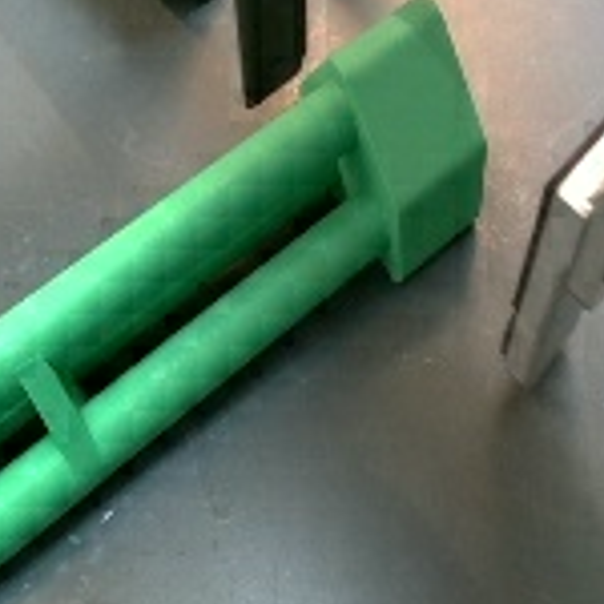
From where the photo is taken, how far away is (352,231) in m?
0.14

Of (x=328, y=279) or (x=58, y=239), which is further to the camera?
(x=58, y=239)

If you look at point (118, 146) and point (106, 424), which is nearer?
point (106, 424)

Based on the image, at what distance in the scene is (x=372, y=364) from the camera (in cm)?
14.0

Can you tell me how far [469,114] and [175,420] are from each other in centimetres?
8.0

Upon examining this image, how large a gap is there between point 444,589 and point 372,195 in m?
0.06

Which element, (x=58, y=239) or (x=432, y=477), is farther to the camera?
(x=58, y=239)

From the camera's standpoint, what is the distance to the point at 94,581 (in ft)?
0.41

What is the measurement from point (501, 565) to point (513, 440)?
2.0cm

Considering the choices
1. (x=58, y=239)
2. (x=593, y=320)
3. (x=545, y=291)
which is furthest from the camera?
(x=58, y=239)

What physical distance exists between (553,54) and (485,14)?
24mm

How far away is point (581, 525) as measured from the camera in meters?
0.12

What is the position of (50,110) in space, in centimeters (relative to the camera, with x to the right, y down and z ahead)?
(-7.4, -4.2, 19.2)

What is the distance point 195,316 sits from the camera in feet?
0.49

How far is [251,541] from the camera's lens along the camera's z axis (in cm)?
12.6

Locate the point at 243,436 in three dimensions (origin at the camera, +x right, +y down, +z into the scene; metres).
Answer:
(-0.012, 0.022, 0.136)

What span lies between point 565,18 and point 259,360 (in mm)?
123

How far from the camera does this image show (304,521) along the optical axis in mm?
126

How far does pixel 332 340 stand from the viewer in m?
0.14

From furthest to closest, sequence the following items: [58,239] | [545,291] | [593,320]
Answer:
[58,239], [593,320], [545,291]

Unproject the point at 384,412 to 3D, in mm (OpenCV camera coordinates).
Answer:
(18, 18, 135)

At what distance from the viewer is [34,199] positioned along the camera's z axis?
176 mm

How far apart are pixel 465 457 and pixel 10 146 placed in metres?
0.14
